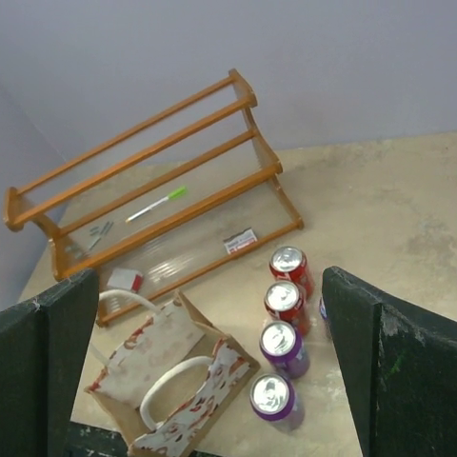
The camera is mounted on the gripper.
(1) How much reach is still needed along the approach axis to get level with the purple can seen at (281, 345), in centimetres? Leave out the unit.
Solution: 13.8
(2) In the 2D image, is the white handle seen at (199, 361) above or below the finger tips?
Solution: below
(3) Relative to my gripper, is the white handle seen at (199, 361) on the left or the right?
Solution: left
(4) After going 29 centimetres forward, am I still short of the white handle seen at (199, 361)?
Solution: no
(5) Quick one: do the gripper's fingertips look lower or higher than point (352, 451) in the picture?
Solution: higher
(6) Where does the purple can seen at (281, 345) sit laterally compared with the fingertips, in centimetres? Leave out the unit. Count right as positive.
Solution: 10.3
